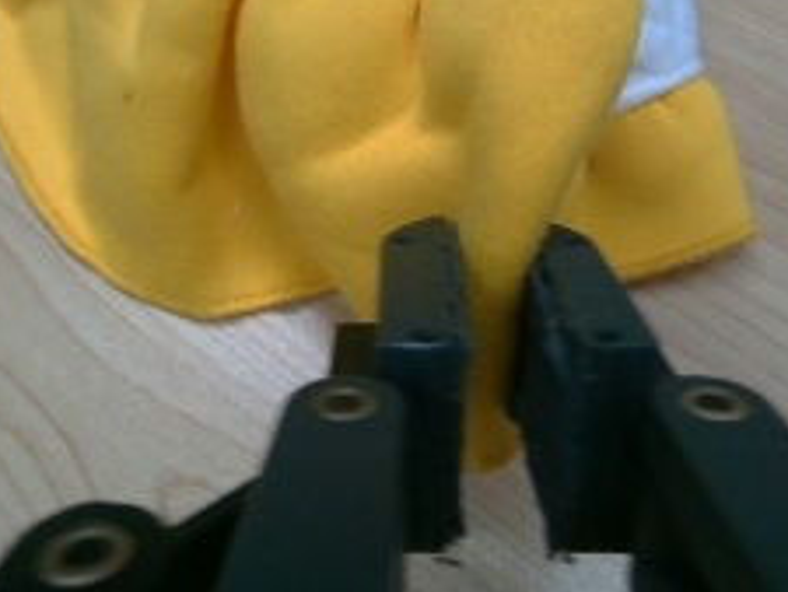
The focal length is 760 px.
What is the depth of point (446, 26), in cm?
9.7
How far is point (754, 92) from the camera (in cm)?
16.5
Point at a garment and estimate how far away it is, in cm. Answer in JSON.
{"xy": [327, 22], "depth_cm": 10.5}
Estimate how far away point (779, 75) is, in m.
0.167
